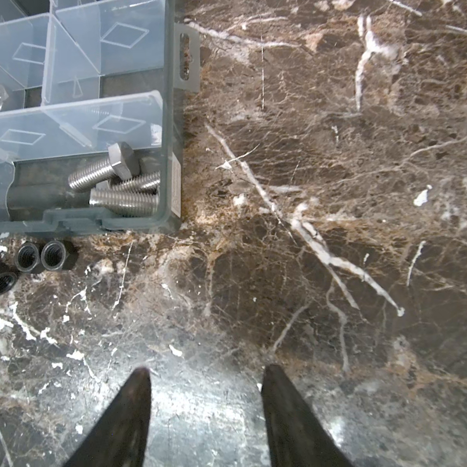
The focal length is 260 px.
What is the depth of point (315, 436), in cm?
6.3
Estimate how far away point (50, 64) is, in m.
0.16
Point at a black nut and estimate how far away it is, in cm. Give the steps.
Location: (58, 251)
Opposite edges: (41, 255), (77, 255)
Span in pixels = 77 − 41 = 36 px
Physical span ≈ 2.6 cm
Distance = focal length × physical span / span in pixels = 260 × 2.6 / 36 = 18.8 cm
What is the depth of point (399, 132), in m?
0.17
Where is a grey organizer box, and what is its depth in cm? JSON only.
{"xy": [81, 47], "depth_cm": 18.9}
